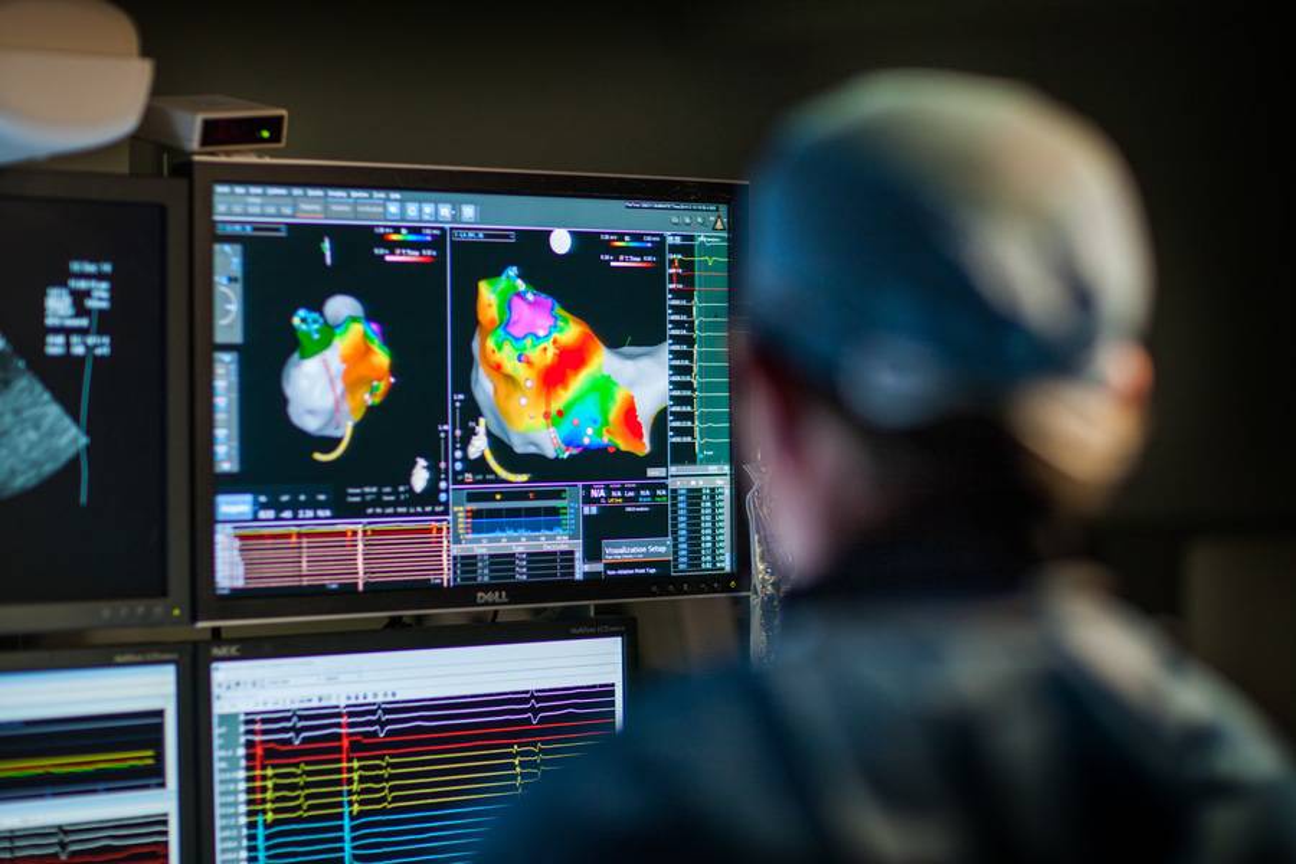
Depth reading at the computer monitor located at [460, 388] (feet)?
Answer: 7 ft
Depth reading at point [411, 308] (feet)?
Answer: 7 ft
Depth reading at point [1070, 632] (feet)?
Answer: 4 ft
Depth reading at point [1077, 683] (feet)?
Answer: 4 ft
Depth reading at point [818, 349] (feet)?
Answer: 4 ft
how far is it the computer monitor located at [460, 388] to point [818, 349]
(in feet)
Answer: 3 ft
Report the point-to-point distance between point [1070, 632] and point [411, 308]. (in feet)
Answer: 3 ft
